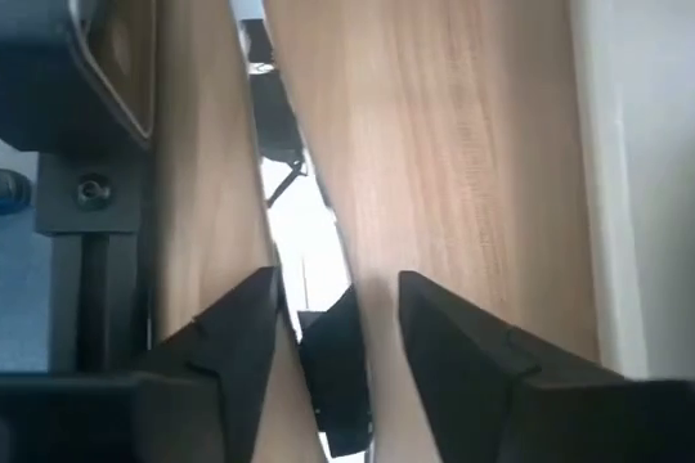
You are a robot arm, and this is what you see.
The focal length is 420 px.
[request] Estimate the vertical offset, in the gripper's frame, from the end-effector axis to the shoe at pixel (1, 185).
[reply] up: 3.0 centimeters
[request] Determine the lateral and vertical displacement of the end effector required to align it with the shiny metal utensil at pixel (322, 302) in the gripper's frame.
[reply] left: 0.3 centimeters and down: 0.1 centimeters
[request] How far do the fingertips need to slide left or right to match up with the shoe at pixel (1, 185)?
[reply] left: 8.3 centimeters
